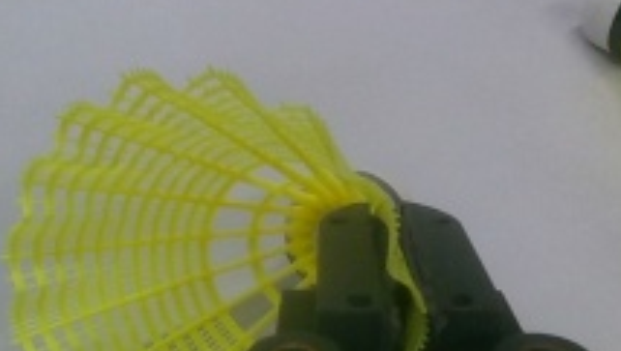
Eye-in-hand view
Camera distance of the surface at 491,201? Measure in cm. 17.5
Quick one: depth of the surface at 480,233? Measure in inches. 6.5
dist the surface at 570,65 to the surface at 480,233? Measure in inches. 3.7
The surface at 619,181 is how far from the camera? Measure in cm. 19.1
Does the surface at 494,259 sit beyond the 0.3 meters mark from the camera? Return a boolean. False
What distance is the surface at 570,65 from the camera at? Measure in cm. 22.7
